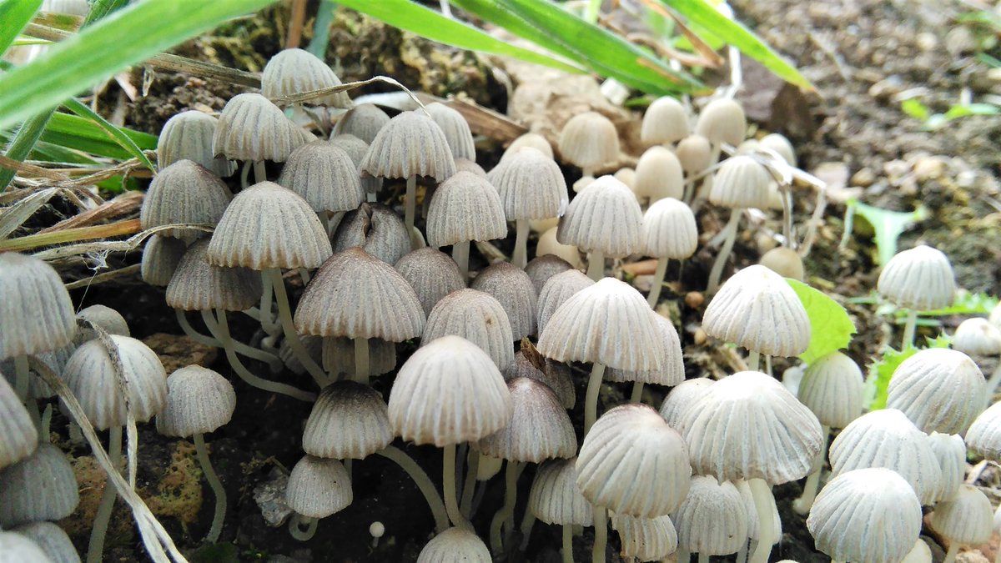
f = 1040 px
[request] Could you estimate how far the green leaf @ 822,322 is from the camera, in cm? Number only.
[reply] 11.3
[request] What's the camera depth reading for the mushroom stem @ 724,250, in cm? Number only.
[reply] 13.3
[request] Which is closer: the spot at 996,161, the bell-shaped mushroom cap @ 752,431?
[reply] bell-shaped mushroom cap @ 752,431
